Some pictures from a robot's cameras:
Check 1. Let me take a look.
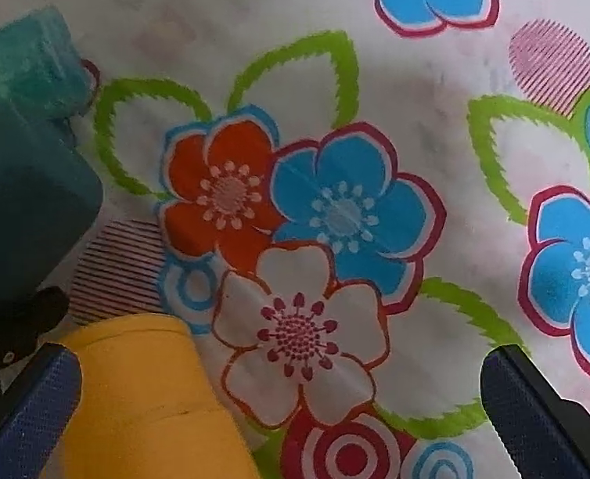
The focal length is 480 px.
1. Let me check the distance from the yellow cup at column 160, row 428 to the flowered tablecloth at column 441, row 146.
15.4 cm
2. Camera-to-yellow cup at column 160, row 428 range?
13.0 cm
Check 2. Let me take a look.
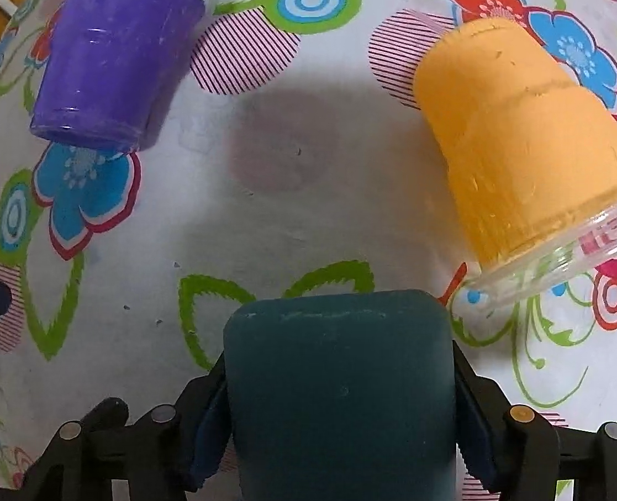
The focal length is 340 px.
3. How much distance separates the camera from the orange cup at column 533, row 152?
6.5 cm
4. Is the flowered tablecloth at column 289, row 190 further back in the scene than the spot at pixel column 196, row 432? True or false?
True
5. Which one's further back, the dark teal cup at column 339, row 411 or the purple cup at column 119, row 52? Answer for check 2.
The purple cup
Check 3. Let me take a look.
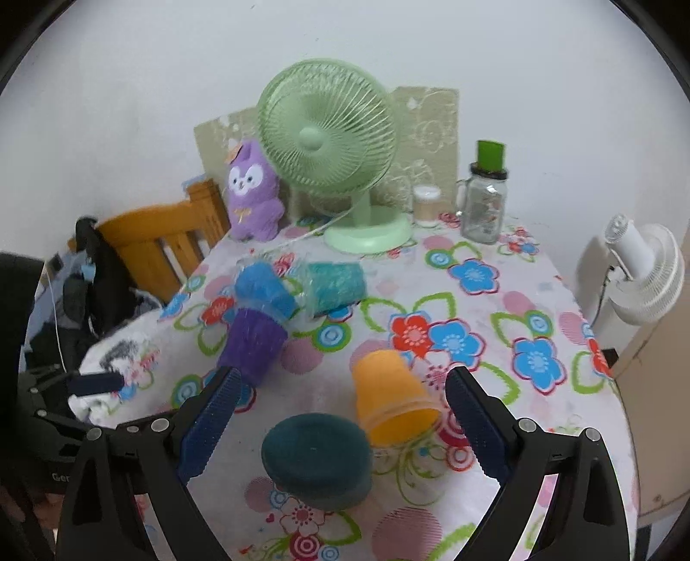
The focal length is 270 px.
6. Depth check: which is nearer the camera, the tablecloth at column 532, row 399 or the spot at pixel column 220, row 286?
The tablecloth at column 532, row 399
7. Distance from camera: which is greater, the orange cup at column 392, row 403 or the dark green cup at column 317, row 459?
The orange cup
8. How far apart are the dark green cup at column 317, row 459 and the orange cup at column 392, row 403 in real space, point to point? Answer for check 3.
7.9 cm
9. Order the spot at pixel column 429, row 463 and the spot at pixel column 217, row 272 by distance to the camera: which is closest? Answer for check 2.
The spot at pixel column 429, row 463
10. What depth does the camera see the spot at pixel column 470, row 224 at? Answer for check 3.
43.7 cm
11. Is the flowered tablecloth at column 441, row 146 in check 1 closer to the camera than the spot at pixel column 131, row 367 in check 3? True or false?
True
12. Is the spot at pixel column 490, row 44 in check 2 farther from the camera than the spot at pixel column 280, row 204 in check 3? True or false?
False
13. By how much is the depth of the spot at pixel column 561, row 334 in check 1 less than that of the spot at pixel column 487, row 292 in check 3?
17.7 cm
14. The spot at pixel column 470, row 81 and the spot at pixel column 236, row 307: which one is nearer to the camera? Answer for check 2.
The spot at pixel column 470, row 81
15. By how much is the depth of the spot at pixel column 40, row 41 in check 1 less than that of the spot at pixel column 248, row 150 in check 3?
31.1 cm
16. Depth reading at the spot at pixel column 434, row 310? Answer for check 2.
7.9 cm
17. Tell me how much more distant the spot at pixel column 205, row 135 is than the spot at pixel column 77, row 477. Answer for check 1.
8.7 cm
